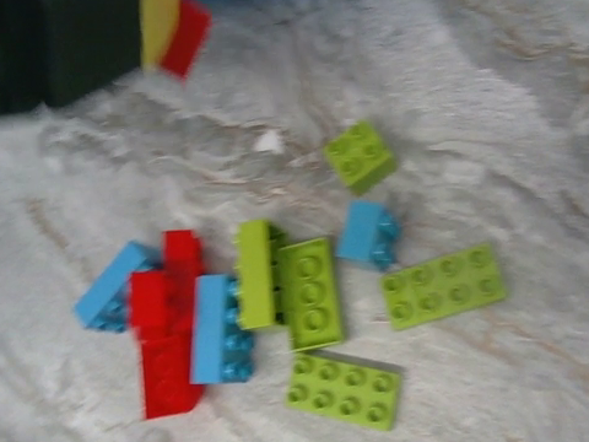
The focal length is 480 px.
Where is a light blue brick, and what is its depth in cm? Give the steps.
Pixel: (371, 232)
Edge pixels: (363, 265), (380, 205)
Span in pixels = sqrt((380 - 363)^2 + (265 - 205)^2) = 62 px
Actual span ≈ 3.4 cm
Distance from the camera = focal length * actual span / span in pixels = 480 * 3.4 / 62 = 26.3 cm
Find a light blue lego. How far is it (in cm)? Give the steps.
Pixel: (221, 359)
Edge pixels: (222, 275), (222, 382)
Span in pixels = 382 - 275 = 107 px
Actual span ≈ 6.2 cm
Distance from the camera = focal length * actual span / span in pixels = 480 * 6.2 / 107 = 27.8 cm
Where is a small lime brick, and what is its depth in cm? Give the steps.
Pixel: (360, 156)
Edge pixels: (342, 133), (378, 182)
Span in pixels = sqrt((378 - 342)^2 + (182 - 133)^2) = 61 px
Actual span ≈ 3.6 cm
Distance from the camera = focal length * actual span / span in pixels = 480 * 3.6 / 61 = 28.3 cm
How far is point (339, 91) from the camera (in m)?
0.315
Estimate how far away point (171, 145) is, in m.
0.355
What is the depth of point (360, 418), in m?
0.263
